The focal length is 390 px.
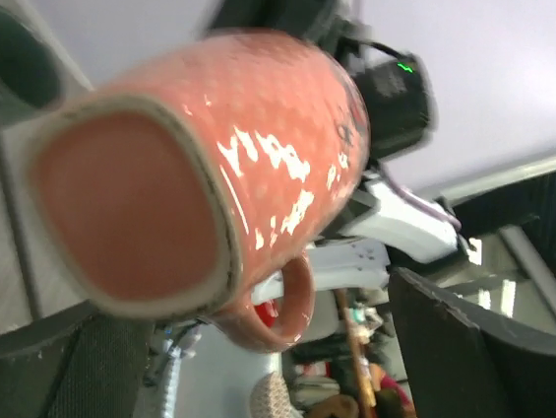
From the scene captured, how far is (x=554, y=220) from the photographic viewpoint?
333.4cm

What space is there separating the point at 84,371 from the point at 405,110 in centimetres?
23.8

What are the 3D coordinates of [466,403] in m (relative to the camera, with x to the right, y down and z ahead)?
(0.042, 0.043, 0.083)

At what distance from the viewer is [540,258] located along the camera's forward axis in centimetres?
364.3

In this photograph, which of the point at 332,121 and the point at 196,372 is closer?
the point at 332,121

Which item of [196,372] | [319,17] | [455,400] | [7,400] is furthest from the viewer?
[196,372]

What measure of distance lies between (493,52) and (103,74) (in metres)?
0.651

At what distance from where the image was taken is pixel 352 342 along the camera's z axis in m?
2.170

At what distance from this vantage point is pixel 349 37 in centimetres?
20.1

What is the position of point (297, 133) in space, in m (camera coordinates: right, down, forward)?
(0.004, -0.015, 0.077)

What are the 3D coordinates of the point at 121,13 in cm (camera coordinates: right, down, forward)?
(-23.2, -29.0, 58.4)

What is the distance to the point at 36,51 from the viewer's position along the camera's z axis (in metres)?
0.360

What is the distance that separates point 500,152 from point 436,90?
8.82 inches

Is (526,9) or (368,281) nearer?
(368,281)

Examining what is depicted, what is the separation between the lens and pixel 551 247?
346.7cm

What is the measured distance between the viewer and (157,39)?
0.612m

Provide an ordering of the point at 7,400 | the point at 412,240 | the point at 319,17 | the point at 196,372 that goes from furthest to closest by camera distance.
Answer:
1. the point at 196,372
2. the point at 412,240
3. the point at 319,17
4. the point at 7,400

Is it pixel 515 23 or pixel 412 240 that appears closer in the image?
pixel 412 240

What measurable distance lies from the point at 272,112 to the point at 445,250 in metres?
0.449

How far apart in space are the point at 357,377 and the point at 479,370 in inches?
87.96

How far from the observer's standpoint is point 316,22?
168mm

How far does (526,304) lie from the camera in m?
3.542

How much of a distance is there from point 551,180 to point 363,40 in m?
3.811
